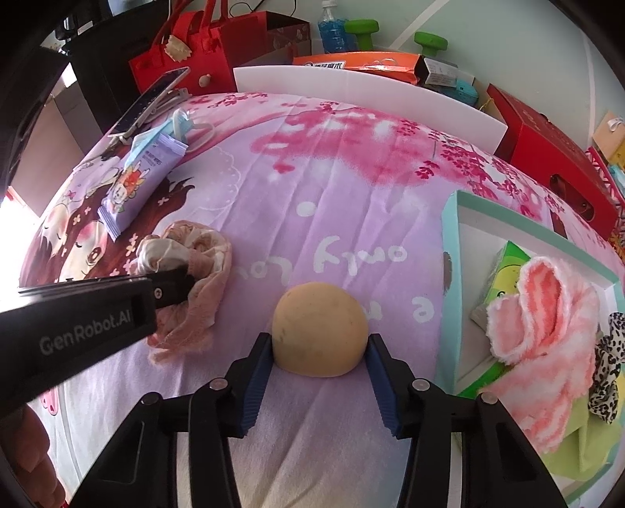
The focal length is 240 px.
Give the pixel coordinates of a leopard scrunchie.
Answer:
(608, 375)

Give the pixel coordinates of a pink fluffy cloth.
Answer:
(547,313)

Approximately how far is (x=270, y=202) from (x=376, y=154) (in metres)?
0.107

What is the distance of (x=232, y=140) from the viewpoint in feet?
0.676

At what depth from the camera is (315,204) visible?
16.8 cm

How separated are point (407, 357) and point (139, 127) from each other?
44.1 cm

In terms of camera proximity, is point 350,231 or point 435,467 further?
point 350,231

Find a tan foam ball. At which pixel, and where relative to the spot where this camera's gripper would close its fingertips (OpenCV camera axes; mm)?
(320, 328), offset (1, -12, -19)

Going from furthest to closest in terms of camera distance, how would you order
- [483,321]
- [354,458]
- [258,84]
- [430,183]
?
[258,84]
[430,183]
[483,321]
[354,458]

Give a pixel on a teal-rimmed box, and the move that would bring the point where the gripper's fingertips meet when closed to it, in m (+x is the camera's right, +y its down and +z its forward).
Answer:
[449, 242], offset (0.085, -0.058, 0.008)

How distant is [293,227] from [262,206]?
3.1cm

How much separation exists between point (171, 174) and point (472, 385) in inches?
11.20

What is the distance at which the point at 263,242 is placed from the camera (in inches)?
6.06

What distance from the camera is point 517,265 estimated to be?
0.119 metres

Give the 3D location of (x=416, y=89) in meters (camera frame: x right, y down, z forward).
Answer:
(0.125, -0.233, 0.214)

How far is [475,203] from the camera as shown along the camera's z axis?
0.143 metres

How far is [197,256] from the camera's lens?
0.124 metres

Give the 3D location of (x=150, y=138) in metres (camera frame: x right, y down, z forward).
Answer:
(-0.172, -0.142, 0.174)

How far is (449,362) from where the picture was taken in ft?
0.331

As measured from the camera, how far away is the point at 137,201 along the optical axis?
0.158m

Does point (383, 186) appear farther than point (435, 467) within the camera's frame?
Yes
